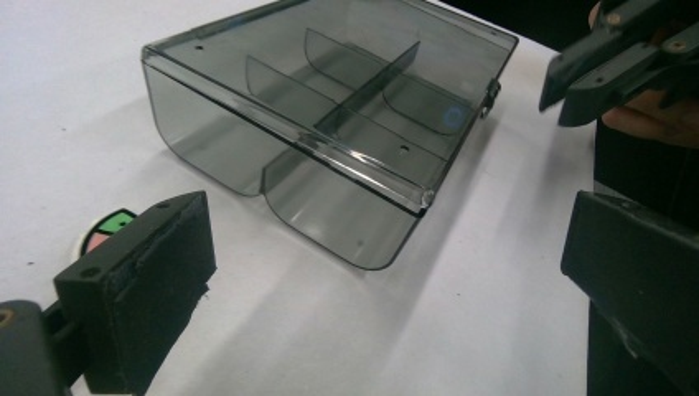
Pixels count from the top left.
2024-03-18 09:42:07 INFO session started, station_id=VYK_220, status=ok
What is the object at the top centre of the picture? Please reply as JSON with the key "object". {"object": "transparent grey box with compartments"}
Next: depth of the box at 330,124 minus depth of the point at 46,287. A rough figure will do. 60 millimeters
What depth does the camera see the point at 383,241 at? A rough figure will do. 130 millimeters
Does the camera see the point at 175,279 at a greater distance than the point at 225,233? Answer yes or no. no
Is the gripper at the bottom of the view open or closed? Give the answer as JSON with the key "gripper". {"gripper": "open"}
Between the point at 607,309 and the point at 315,294, what's closest to the camera? the point at 607,309
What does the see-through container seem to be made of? Tinted clear plastic
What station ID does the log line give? The station ID in the log line is VYK_220.
